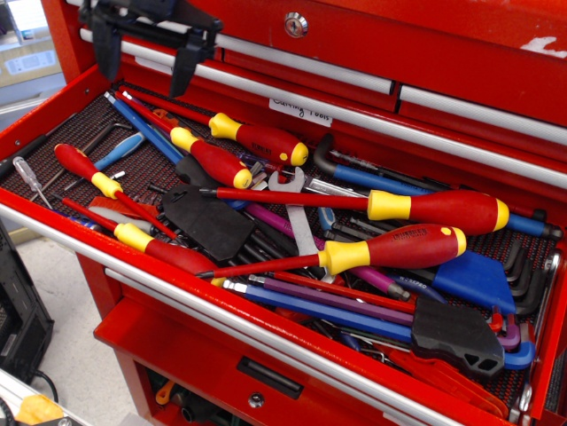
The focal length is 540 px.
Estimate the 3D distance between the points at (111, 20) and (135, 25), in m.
0.02
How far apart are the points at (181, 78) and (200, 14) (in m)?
0.05
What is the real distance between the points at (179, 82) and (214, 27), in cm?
5.2
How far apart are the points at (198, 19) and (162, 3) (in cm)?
2.9
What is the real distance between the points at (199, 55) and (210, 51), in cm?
0.9
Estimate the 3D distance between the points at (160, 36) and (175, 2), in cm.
2.7
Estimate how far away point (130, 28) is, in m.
0.39
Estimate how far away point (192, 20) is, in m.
0.39
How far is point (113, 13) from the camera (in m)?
0.39
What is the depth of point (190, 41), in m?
0.40
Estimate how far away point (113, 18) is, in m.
0.39
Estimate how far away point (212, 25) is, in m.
0.39
